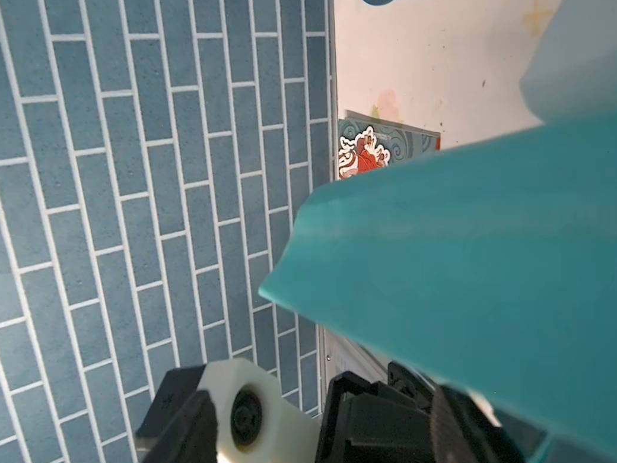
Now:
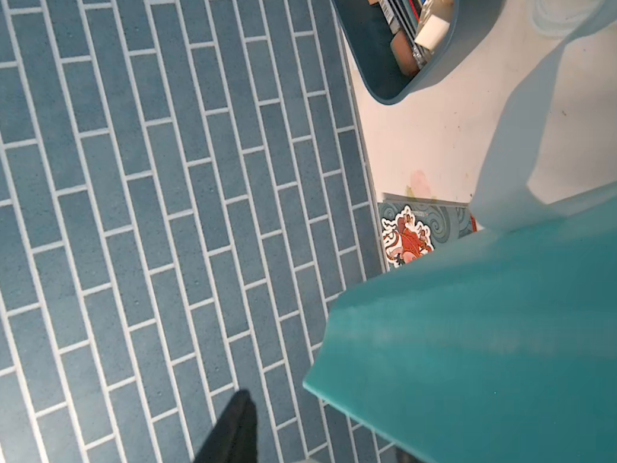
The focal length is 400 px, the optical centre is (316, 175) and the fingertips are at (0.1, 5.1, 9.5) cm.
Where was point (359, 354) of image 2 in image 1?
[328, 252]
